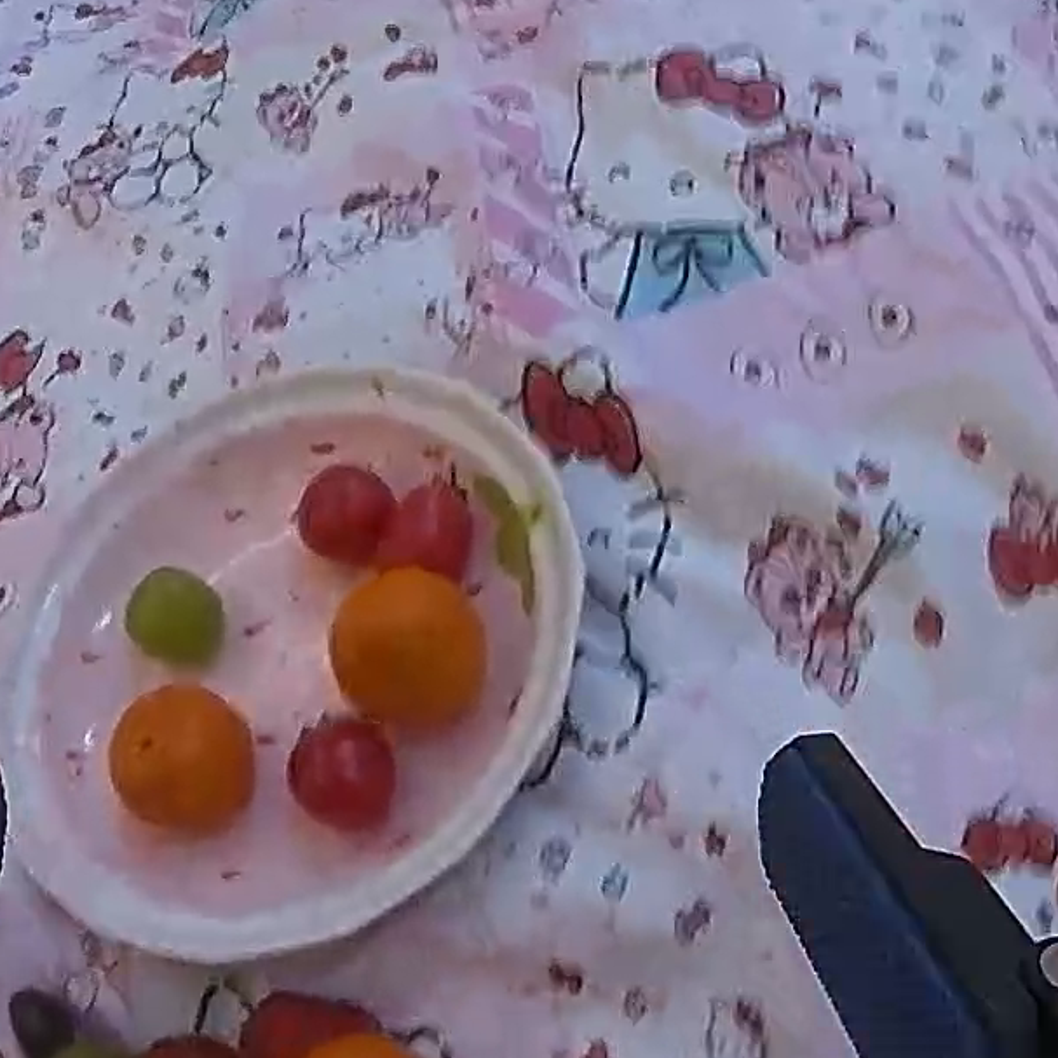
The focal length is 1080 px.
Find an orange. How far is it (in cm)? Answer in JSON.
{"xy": [400, 642], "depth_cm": 28.4}
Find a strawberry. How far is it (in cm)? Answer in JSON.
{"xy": [283, 1027], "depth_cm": 24.8}
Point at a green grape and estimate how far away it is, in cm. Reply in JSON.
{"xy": [176, 619], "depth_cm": 33.9}
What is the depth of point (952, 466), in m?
0.258
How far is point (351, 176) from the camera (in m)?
0.452
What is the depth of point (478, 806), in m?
0.259
